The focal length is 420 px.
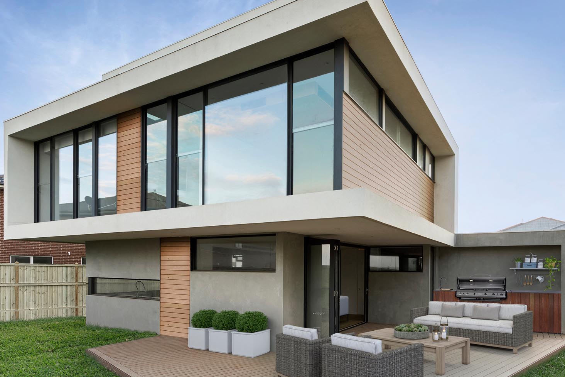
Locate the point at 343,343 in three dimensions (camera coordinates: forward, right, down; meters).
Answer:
(5.12, 0.74, 1.87)

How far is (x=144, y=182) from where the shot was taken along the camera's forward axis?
30.7ft

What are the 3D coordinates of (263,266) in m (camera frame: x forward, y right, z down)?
(8.33, -0.36, 1.52)

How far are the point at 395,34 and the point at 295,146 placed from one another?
2451mm

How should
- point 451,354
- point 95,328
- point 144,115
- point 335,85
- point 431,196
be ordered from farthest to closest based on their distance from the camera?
point 431,196 > point 95,328 > point 144,115 > point 451,354 > point 335,85

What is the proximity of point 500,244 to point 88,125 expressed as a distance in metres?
11.1

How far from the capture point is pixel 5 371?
279 inches

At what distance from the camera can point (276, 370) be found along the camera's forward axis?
6.11 metres

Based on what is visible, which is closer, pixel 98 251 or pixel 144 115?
pixel 144 115

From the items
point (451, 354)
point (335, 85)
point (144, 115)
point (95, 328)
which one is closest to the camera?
point (335, 85)

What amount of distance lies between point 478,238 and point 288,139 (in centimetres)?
735

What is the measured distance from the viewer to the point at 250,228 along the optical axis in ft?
24.6

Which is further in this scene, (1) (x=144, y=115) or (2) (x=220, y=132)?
(1) (x=144, y=115)

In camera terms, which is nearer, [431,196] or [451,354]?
[451,354]

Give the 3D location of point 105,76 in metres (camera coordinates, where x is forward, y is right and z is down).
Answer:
(11.63, -4.76, -3.01)

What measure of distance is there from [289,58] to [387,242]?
5.77m

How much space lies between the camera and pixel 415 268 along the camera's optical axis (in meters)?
11.6

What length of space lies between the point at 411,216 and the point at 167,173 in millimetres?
4868

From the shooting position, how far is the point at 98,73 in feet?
107

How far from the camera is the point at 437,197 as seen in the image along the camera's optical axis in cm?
1416

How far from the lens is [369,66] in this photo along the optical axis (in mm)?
7361

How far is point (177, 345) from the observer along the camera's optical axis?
8815mm

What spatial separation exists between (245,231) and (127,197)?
3245 mm
